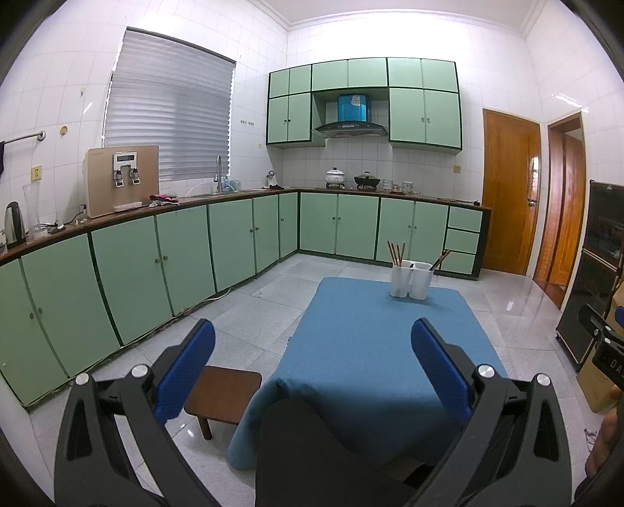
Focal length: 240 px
Prompt: Going by depth from the camera, is the spot at pixel x=382, y=432 the nearer one relative to the spot at pixel x=244, y=114? Return a boolean.
Response: true

Prompt: Say the depth of the spot at pixel x=350, y=123. [feet]
Response: around 7.5 ft

Prompt: Verify: the spot at pixel x=306, y=159 has smaller depth from the camera than the spot at pixel x=445, y=174. Return a boolean.
Response: false

Prompt: how far is the spot at pixel x=424, y=90 from the spot at pixel x=382, y=432 in real life
[feet]
Response: around 9.1 ft

Prompt: What's the range from the camera to the spot at pixel x=419, y=224, in feet?
Response: around 7.4 ft

Prompt: Quick check: how far is the spot at pixel x=445, y=174 from the spot at pixel x=244, y=114, in feet?
Response: around 8.1 ft

Prompt: Camera distance of the spot at pixel x=424, y=90, in feet?
Response: around 6.2 ft

